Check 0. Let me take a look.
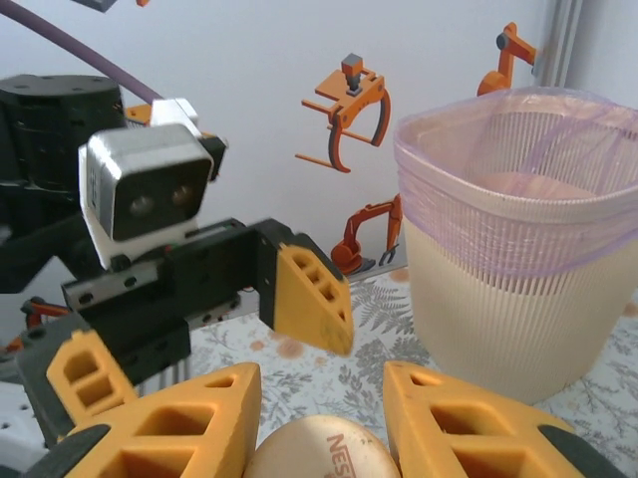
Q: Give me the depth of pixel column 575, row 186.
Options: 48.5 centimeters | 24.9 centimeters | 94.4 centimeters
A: 48.5 centimeters
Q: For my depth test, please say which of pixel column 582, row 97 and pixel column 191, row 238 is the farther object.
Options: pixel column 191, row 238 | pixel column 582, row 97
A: pixel column 582, row 97
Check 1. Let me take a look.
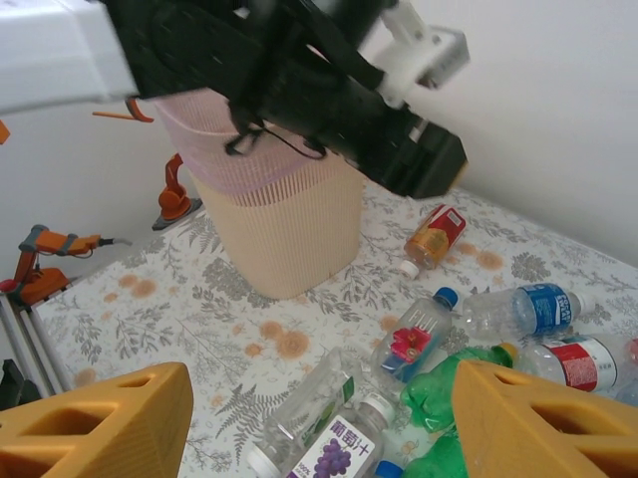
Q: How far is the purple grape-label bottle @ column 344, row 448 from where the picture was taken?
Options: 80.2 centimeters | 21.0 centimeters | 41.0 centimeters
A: 41.0 centimeters
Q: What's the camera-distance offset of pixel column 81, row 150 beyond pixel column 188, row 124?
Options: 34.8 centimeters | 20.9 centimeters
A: 20.9 centimeters
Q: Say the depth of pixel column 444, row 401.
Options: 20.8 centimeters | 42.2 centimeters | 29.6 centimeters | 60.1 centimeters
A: 42.2 centimeters
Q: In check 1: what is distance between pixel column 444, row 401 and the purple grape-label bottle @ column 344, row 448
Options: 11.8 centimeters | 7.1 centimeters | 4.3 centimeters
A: 11.8 centimeters
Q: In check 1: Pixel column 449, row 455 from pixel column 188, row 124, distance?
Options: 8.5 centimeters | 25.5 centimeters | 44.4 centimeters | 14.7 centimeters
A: 44.4 centimeters
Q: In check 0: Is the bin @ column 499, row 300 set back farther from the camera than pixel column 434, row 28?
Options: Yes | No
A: No
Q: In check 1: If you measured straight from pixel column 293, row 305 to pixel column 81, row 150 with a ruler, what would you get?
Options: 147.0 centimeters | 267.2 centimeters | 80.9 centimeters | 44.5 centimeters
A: 44.5 centimeters
